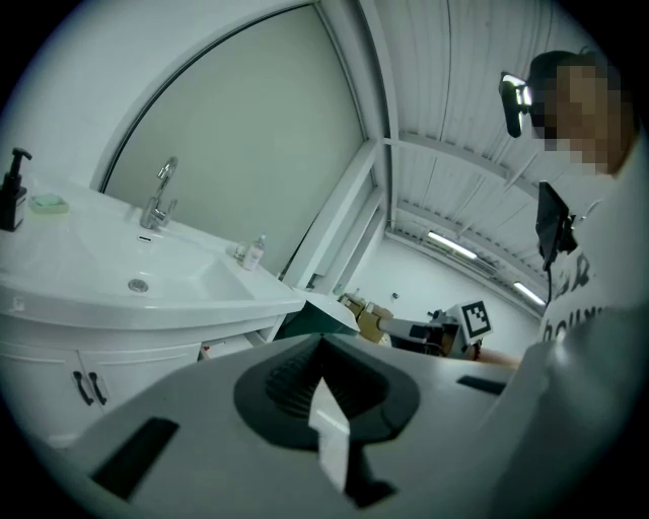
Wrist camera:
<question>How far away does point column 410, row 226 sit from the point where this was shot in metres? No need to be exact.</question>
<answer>roughly 3.6 meters</answer>
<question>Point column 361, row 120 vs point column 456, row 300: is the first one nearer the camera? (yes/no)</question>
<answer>yes</answer>
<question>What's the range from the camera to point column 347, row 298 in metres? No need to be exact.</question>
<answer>roughly 3.1 meters</answer>
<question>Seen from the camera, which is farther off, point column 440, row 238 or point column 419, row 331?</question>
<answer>point column 440, row 238</answer>
